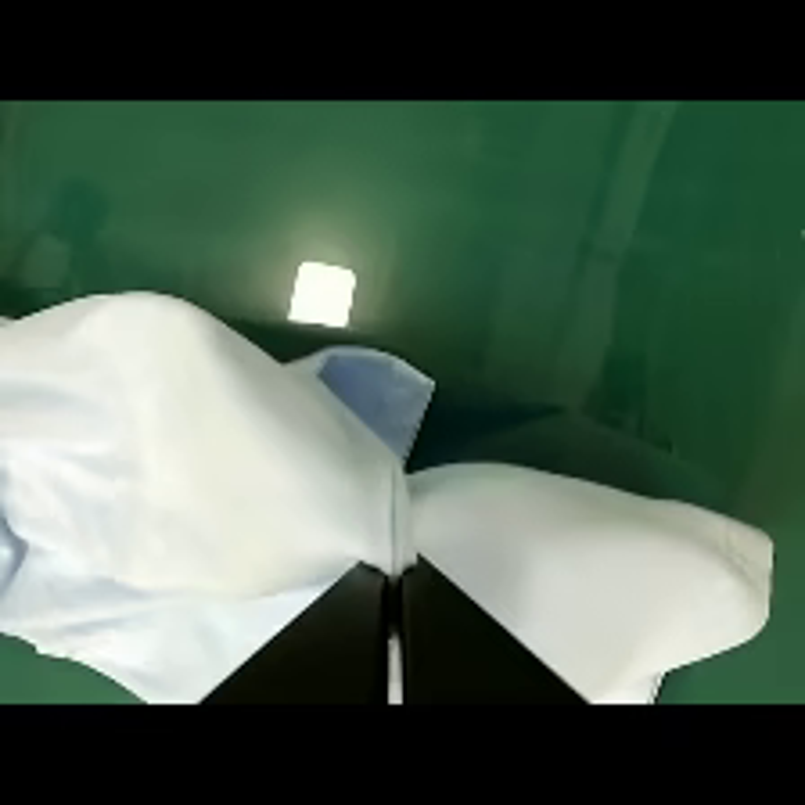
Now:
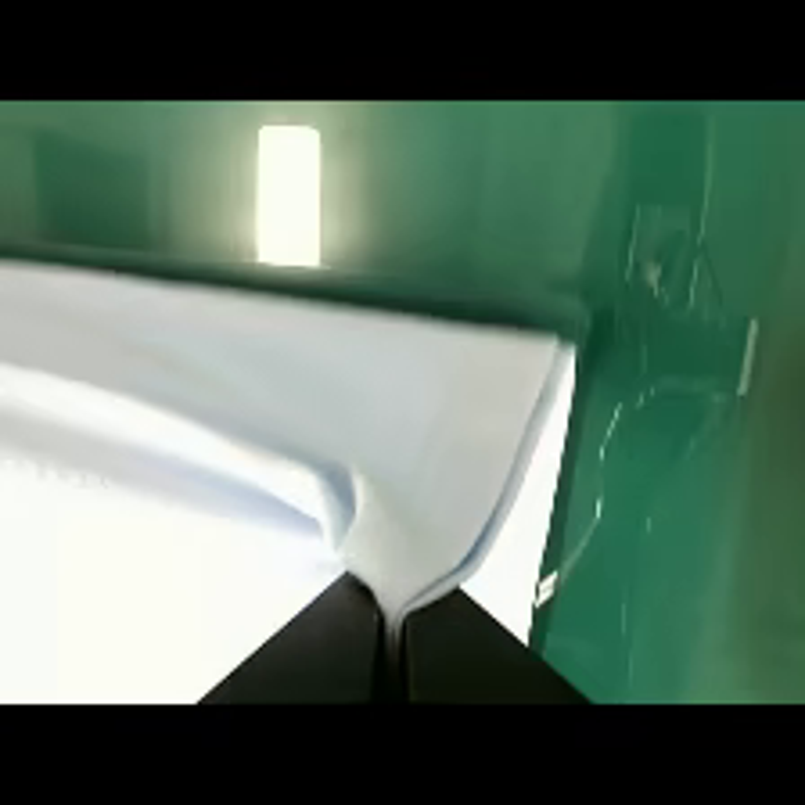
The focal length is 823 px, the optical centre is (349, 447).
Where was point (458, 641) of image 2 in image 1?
on the gripper
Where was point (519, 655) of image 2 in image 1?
on the gripper
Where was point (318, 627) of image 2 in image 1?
on the gripper
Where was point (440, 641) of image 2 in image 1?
on the gripper
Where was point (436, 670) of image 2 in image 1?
on the gripper
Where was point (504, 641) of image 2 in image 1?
on the gripper
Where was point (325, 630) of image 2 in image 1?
on the gripper
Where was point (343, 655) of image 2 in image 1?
on the gripper
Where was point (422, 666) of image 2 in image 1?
on the gripper
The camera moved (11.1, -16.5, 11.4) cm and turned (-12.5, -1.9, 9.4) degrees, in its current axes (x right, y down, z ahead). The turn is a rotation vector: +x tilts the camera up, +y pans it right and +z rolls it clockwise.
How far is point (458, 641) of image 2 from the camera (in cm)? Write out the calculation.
Match in image 1: it moves with the camera, so can't triangulate
Depth ≈ 12.1 cm
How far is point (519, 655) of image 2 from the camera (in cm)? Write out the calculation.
Match in image 1: it moves with the camera, so can't triangulate
Depth ≈ 11.6 cm
